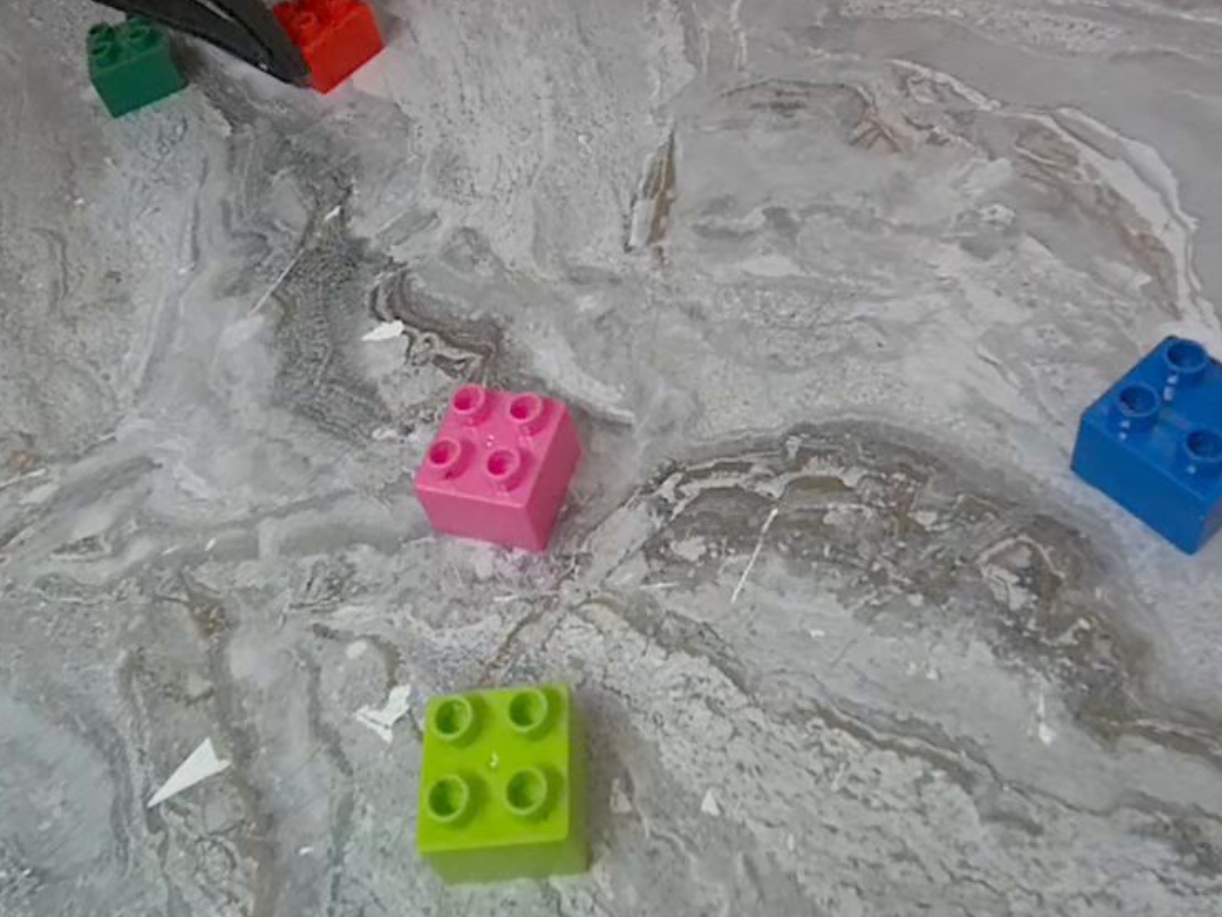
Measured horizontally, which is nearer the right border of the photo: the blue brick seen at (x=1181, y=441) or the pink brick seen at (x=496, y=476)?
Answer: the blue brick
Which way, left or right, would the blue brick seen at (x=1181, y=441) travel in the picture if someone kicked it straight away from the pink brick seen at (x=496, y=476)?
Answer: right
